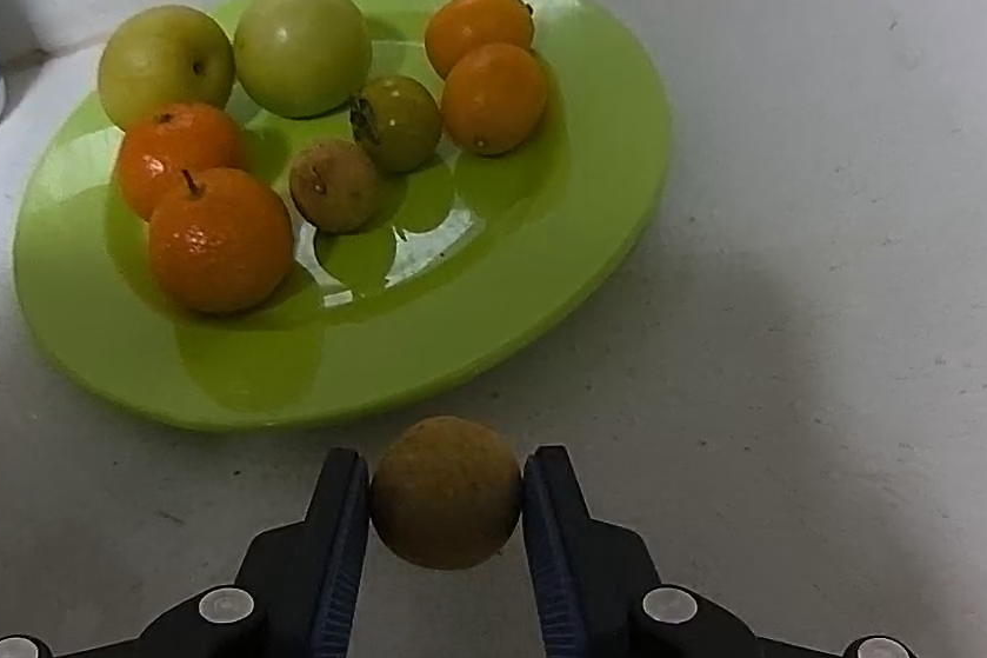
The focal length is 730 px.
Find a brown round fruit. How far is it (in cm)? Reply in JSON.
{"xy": [444, 491], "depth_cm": 10.7}
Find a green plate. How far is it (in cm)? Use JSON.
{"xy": [482, 252], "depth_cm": 19.8}
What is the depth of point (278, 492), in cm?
17.0
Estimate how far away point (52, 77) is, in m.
0.333
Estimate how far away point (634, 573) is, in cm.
8.6
